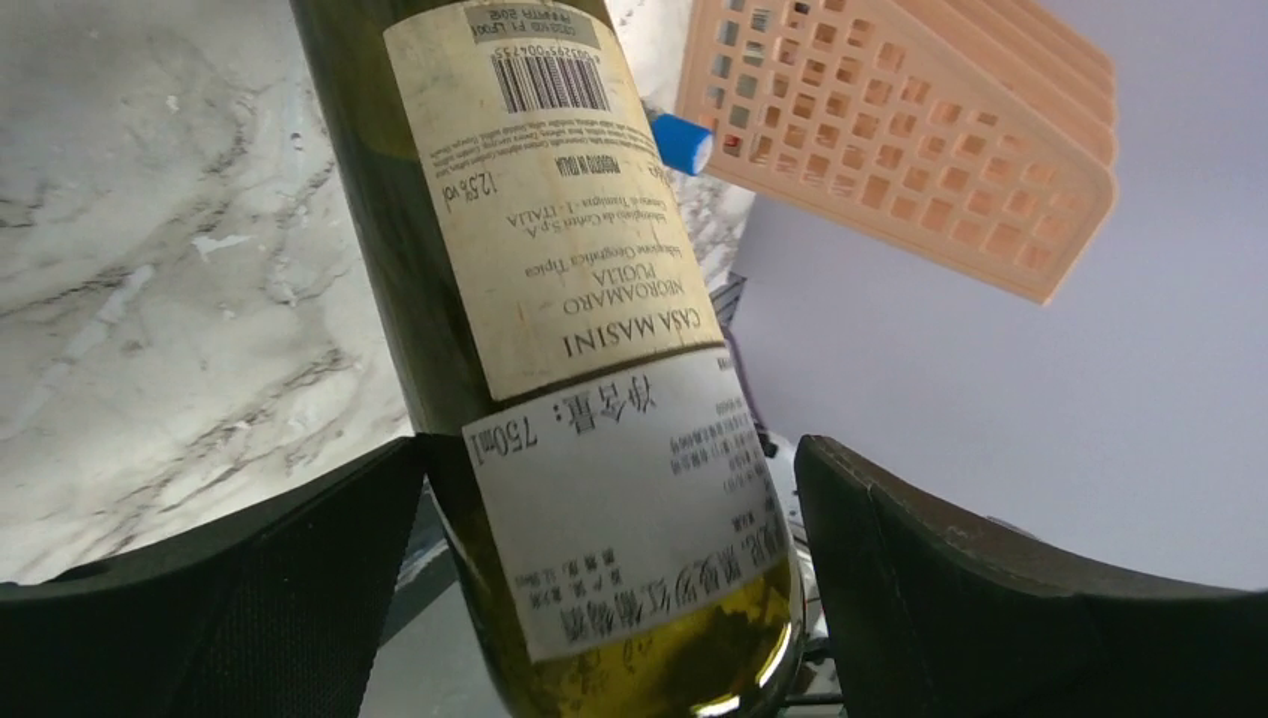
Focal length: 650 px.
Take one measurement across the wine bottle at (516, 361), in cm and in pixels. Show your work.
True size: about 6.2 cm
Opposite edges: (405, 395), (709, 304)
Size in pixels = sqrt((709 - 405)^2 + (395 - 304)^2) = 317 px
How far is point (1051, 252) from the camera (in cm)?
38.4
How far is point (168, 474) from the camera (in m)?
0.23
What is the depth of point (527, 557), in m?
0.11
